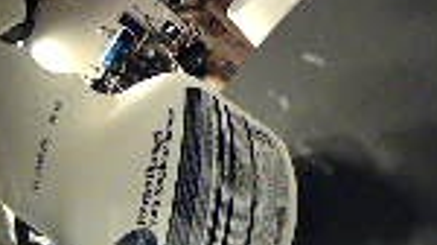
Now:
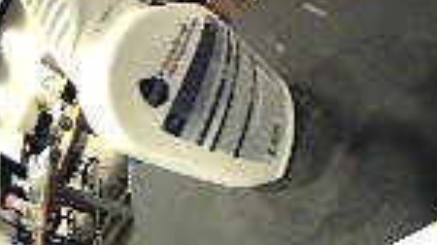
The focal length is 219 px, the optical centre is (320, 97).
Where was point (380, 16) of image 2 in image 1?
[377, 56]
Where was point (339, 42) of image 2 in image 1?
[340, 89]
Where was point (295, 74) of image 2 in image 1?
[300, 128]
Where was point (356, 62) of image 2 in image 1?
[360, 110]
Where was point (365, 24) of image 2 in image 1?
[364, 67]
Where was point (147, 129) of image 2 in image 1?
moved
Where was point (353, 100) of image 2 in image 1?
[363, 152]
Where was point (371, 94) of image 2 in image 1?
[380, 143]
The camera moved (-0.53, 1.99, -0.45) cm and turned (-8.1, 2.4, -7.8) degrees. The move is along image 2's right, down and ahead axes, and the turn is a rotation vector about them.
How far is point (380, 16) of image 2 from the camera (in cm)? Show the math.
Same point in image 1: (377, 56)
Lens distortion: too large to triangulate
Estimated depth ≈ 21.4 cm
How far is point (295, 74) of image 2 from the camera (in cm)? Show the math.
Same point in image 1: (300, 128)
Lens distortion: small
Corrected for the turn = (300, 128) rotated by (8.1, -2.4, 7.8) degrees = (289, 93)
Parallax in y = 93 - 74 = 19 px
Pixels from centre = 93 - 97 = -4 px
Depth = (focal length * move down - pixels from centre * move ahead) / parallax = (219 * 1.99 - (-4) * (-0.45)) / 19 = (435.81 - 1.8) / 19 = 434.01 / 19 = 22.8 cm
